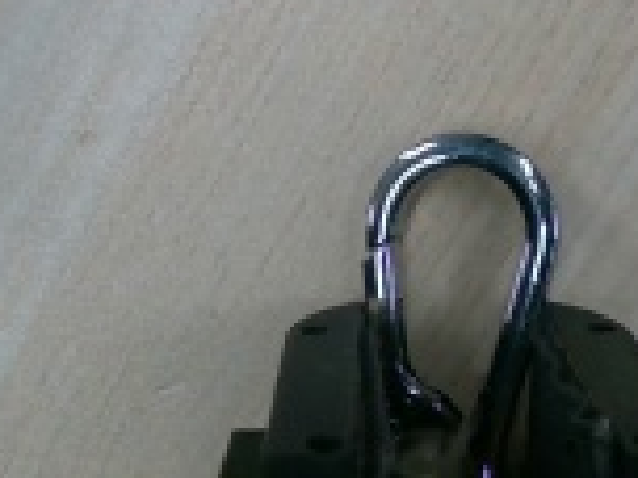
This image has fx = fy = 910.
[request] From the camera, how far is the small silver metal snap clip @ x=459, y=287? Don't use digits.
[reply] Eleven centimetres.
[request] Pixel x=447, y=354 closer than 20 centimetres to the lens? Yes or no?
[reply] Yes.
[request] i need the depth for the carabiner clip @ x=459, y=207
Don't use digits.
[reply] Eleven centimetres.
